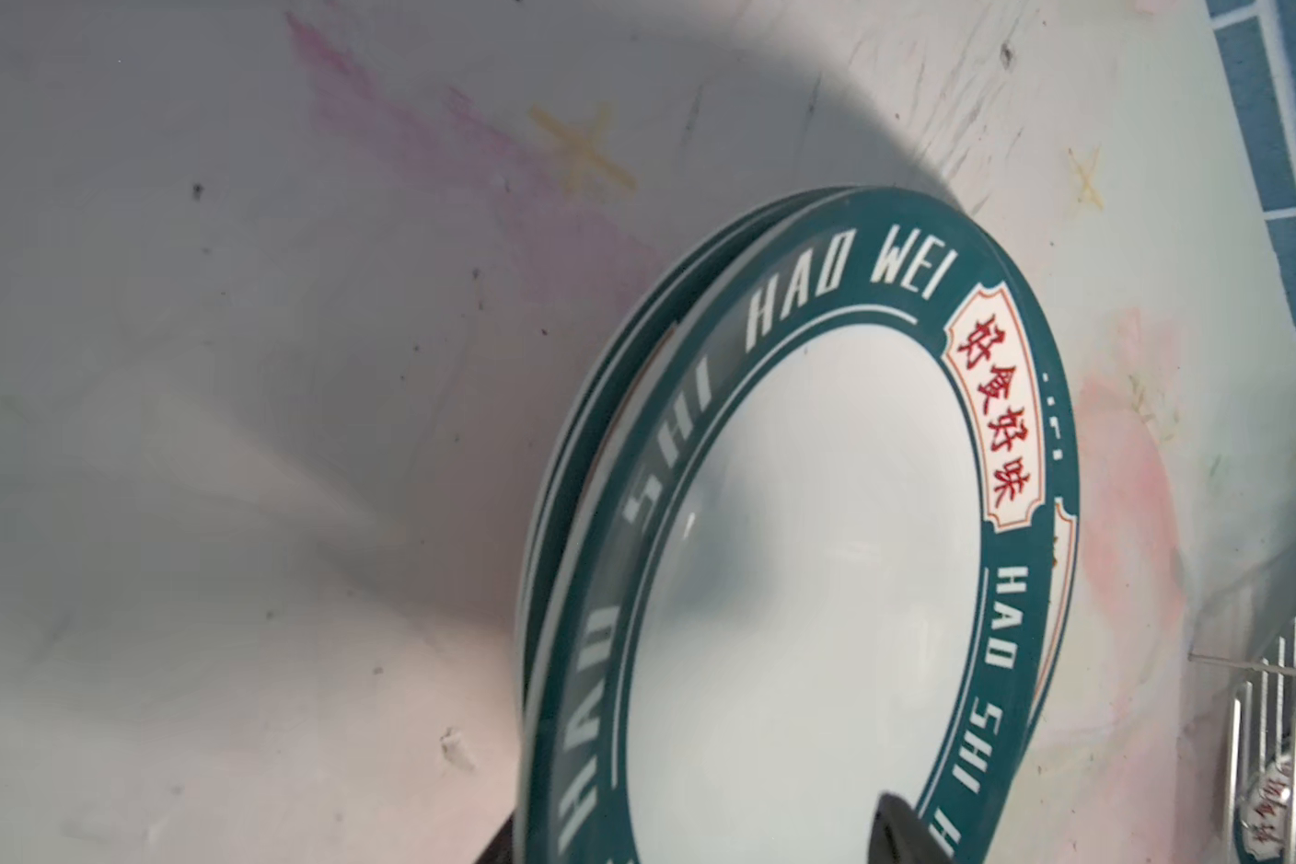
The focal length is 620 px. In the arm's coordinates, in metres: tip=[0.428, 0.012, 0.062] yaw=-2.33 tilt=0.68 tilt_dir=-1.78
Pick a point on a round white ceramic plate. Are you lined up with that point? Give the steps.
Round white ceramic plate: pixel (800, 640)
Going straight down, the gripper lands at: (567, 691)
Gap right in the picture ≈ 0.055 m
Gap up in the picture ≈ 0.003 m
Picture right, in the arm's axes = (cos(yaw), sin(yaw)) = (cos(-2.33), sin(-2.33)) = (-0.688, -0.725)
Picture up, in the arm's axes = (-sin(yaw), cos(yaw)) = (0.725, -0.688)
Move = gap right × picture right + gap up × picture up = 0.055 × (-0.688, -0.725) + 0.003 × (0.725, -0.688) = (-0.036, -0.042) m
Goal = tip + move = (0.428, 0.012) + (-0.036, -0.042) = (0.392, -0.030) m
Length of the move = √((-0.036)² + (-0.042)²) = 0.055 m
Lined up (within 0.02 m)? 0.055 ≥ 0.02, so no
